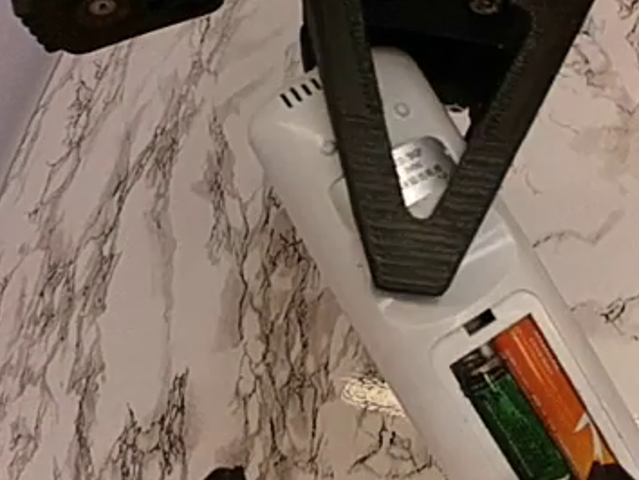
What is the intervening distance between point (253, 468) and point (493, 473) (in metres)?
0.248

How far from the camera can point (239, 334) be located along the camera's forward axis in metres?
0.380

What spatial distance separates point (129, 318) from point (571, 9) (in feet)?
1.267

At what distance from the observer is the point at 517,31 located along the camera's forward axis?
0.120 meters

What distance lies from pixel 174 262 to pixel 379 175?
12.99 inches

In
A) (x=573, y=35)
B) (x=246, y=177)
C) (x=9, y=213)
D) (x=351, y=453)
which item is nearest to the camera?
(x=573, y=35)

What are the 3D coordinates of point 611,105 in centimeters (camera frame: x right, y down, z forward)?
(16.5, -7.6, 31.3)

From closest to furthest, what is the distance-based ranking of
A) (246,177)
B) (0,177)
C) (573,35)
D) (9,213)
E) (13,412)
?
(573,35)
(246,177)
(13,412)
(9,213)
(0,177)

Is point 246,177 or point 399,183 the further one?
point 246,177

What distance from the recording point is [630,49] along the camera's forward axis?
12.52 inches

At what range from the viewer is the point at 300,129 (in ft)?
0.444

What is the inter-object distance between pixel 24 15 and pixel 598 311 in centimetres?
27.5

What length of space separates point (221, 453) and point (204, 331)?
0.266 feet

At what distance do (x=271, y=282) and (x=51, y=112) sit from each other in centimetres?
36.3

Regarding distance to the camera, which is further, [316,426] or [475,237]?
[316,426]

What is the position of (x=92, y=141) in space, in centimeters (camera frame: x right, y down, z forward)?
(-21.0, -8.6, 53.2)

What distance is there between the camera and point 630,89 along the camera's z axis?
1.018 feet

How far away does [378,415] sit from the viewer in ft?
1.048

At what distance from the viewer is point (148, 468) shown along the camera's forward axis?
380 millimetres

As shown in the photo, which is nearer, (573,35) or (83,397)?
(573,35)

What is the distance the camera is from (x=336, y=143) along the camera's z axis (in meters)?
0.126

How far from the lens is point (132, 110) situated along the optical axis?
1.700 ft

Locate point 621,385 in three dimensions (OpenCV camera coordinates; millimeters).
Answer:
(143, 73, 264)
